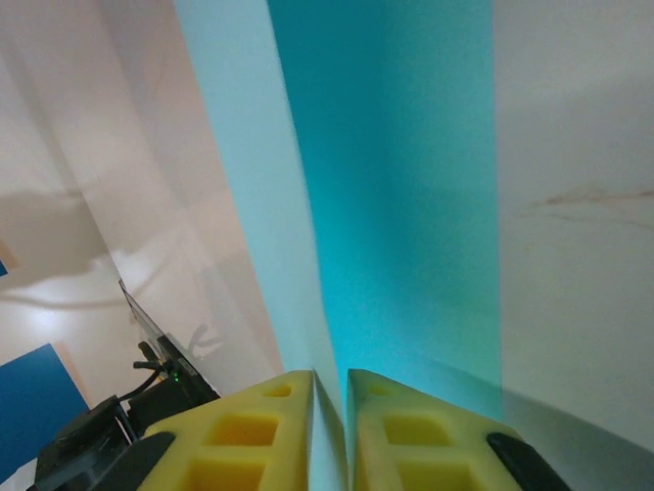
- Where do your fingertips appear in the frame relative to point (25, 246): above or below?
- The fingertips appear below point (25, 246) in the frame.
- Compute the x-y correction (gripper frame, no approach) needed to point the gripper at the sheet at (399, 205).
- The sideways and vertical offset from the gripper's axis to the sheet at (399, 205) is 1.4 cm right and 4.2 cm up.
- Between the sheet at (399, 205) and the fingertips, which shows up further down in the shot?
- In the shot, the fingertips appear further down.
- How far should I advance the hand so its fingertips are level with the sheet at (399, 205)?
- Along the gripper's pointing direction, the sheet at (399, 205) lies ahead of the fingertips by 1.1 cm.
